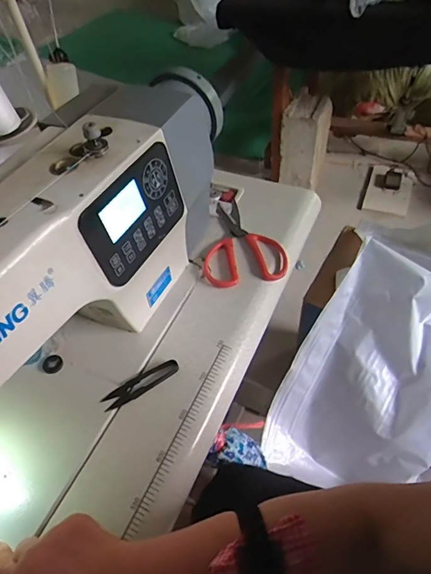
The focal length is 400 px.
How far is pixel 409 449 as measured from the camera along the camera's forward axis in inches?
27.73

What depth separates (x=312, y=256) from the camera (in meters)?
1.590

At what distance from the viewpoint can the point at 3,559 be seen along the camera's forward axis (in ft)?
1.220

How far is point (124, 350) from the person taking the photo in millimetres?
536

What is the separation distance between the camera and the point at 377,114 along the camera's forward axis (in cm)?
201.0

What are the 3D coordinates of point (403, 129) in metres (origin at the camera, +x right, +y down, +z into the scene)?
(0.775, -0.653, 1.673)

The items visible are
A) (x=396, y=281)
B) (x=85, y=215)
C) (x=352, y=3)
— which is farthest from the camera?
(x=352, y=3)

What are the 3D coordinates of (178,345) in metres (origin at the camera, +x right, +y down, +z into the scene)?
(-0.048, 0.077, 0.533)

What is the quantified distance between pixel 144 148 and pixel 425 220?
148.3cm

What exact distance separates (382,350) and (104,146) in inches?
22.96

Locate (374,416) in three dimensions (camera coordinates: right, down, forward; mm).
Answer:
(283, 232, 722)

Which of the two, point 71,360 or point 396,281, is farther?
point 396,281

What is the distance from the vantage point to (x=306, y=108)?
1.550m

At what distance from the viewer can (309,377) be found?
77.0 centimetres

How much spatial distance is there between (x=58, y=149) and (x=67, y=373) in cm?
27.2

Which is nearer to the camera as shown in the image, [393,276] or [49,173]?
[49,173]

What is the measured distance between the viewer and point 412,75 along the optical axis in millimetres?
1670

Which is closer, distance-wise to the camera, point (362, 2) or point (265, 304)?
point (265, 304)

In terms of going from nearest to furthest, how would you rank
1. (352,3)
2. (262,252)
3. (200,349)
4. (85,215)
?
1. (85,215)
2. (200,349)
3. (262,252)
4. (352,3)

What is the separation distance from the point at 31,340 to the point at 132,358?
0.565ft

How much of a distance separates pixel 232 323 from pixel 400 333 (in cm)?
34.7

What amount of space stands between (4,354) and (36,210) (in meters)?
0.131

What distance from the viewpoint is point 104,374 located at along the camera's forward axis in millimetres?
514
